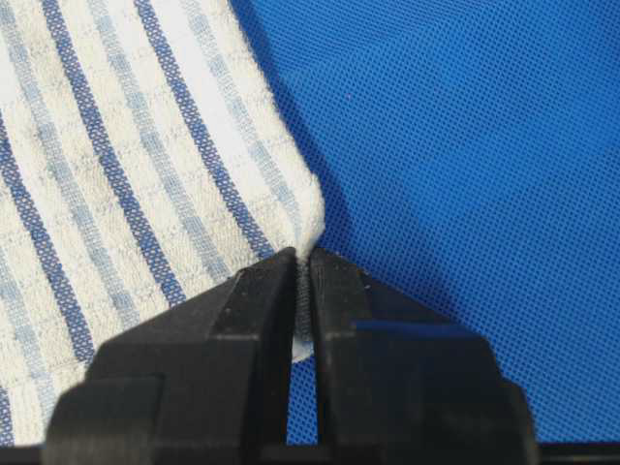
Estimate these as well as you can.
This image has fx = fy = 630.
Question: How far would I have to move to get from the towel at pixel (127, 174) to pixel (388, 123) in a straight line?
A. 37 mm
B. 75 mm
Answer: B. 75 mm

Question: distance camera the towel at pixel (127, 174)
A. 119 mm
B. 172 mm
Answer: B. 172 mm

Question: Please tell me the depth of pixel (31, 293) as seen from the camera.
A. 178 mm
B. 83 mm
C. 39 mm
D. 379 mm
Answer: A. 178 mm

Question: Next, the distance between pixel (454, 77) and pixel (481, 313).
A. 124 mm
B. 68 mm
Answer: B. 68 mm

